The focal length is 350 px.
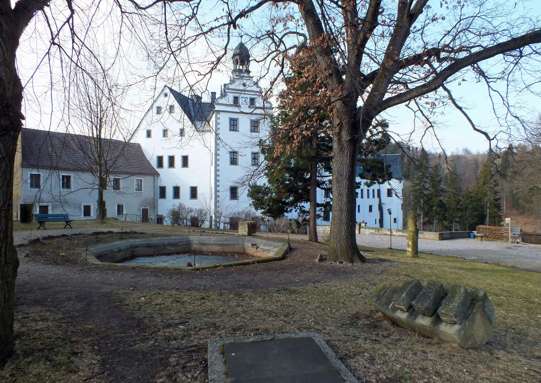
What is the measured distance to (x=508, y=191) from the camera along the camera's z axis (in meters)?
43.7

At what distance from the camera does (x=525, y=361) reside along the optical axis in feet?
11.2

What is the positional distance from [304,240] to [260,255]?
4718 mm

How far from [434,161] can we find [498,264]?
19.5 feet

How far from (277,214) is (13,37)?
13.3 meters

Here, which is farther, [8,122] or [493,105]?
[493,105]

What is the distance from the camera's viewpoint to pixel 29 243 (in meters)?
10.2

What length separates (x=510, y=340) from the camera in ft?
13.0

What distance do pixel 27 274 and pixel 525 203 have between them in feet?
163

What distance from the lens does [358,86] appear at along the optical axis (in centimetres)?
580

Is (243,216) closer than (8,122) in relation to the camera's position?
No

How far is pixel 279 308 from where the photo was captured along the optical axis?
4863 millimetres

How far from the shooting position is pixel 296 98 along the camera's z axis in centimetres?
1096

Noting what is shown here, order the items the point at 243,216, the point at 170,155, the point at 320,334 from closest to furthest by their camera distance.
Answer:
the point at 320,334 → the point at 243,216 → the point at 170,155

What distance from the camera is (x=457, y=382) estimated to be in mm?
2967

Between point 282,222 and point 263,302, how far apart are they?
2113cm

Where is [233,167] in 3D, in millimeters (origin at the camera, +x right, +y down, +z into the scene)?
(-3915, -2539, 37125)

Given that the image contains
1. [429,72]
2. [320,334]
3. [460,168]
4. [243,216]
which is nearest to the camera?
[320,334]

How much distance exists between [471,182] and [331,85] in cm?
7090

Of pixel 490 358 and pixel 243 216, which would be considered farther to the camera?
pixel 243 216

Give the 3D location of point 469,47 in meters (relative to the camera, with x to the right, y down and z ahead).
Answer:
(4.52, -3.27, 7.97)

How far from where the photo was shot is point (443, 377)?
3.05 m

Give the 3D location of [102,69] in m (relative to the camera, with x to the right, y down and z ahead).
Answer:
(-2.44, -1.78, 5.09)
